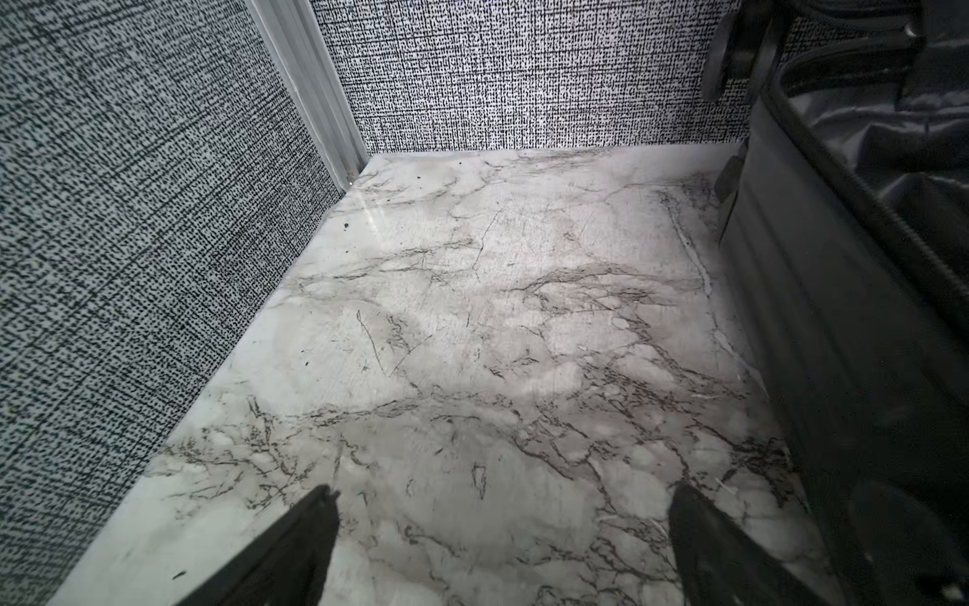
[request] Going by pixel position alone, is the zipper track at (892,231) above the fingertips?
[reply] yes
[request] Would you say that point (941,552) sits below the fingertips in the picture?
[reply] yes
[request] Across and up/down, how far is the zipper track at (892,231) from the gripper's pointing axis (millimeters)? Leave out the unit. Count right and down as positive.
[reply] 126, -61
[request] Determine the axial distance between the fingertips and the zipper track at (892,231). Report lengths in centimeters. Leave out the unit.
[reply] 4.4
